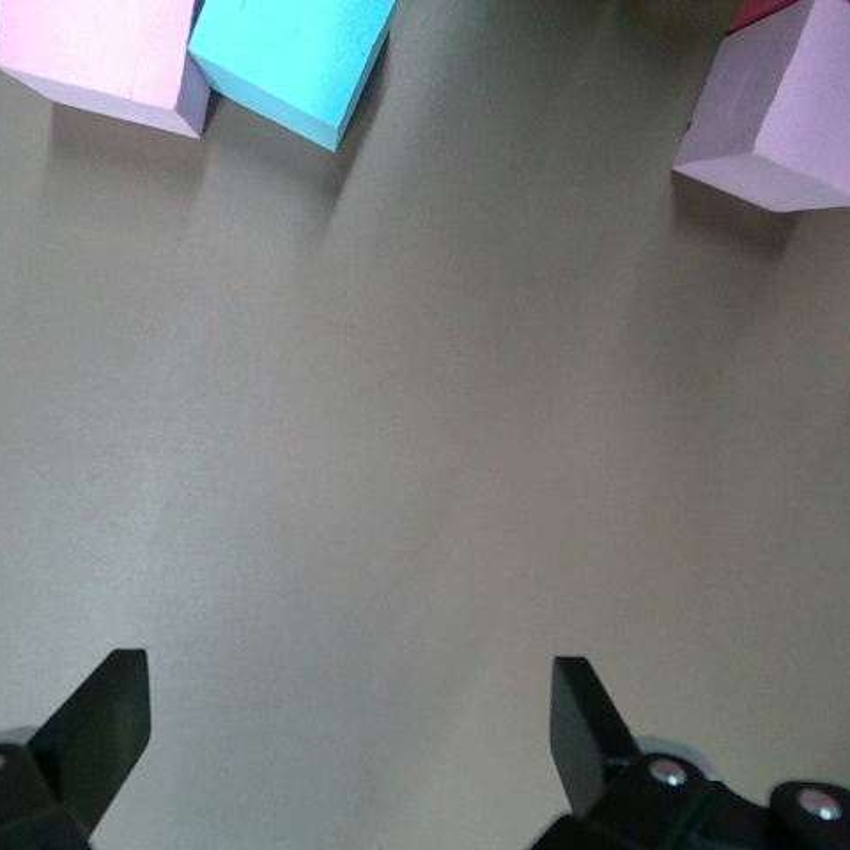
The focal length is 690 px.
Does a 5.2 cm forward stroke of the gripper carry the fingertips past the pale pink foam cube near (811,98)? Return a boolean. False
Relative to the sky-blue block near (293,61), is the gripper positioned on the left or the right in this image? Right.
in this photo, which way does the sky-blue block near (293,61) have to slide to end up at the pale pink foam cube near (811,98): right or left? Right.
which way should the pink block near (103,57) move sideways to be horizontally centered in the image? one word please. Right.
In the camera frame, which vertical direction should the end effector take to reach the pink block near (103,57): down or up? Up.
